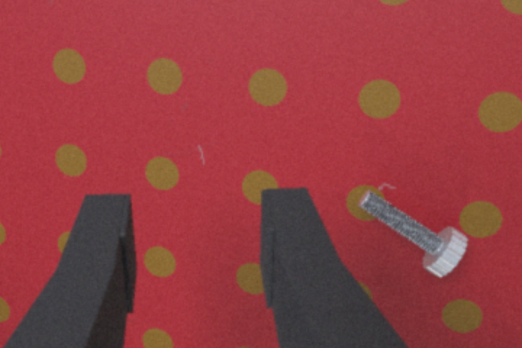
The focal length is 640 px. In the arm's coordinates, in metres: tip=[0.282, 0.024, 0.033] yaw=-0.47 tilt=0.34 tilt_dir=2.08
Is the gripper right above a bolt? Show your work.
Bolt: at (435, 244)
Where the gripper would land: (256, 137)
Error right in the image ≈ 0.055 m
Error up in the image ≈ -0.026 m
Image right, in the arm's axes = (cos(yaw), sin(yaw)) = (cos(-0.47), sin(-0.47)) = (0.892, -0.453)
Image up, in the arm's axes = (-sin(yaw), cos(yaw)) = (0.453, 0.892)
Move = error right · image right + error up · image up = 0.055 · (0.892, -0.453) + (-0.026) · (0.453, 0.892) = (0.037, -0.048) m
Target = tip + move = (0.282, 0.024) + (0.037, -0.048) = (0.319, -0.024) m
Distance to move = √(0.037² + (-0.048)²) = 0.061 m
Lined up (within 0.02 m)? 0.061 ≥ 0.02, so no
